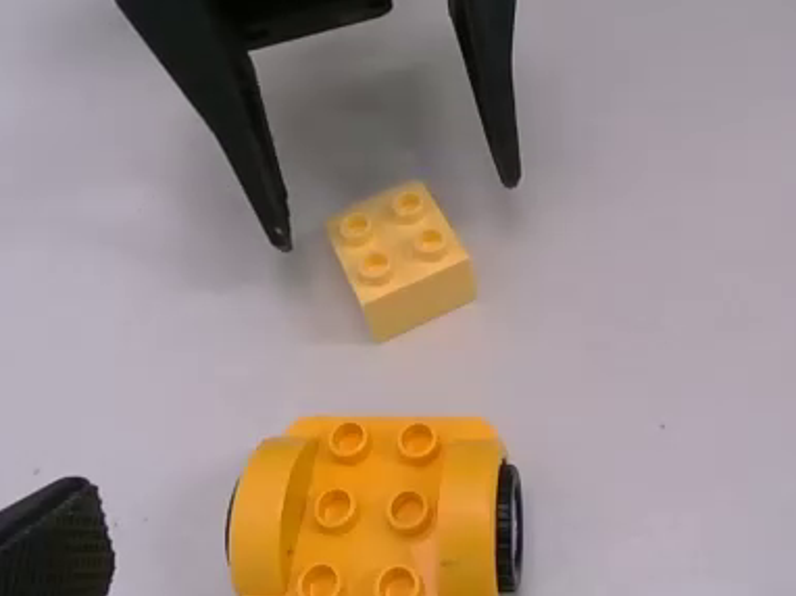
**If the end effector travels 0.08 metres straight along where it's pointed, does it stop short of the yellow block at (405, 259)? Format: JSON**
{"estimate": true}

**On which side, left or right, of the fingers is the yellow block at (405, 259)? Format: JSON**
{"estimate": "left"}

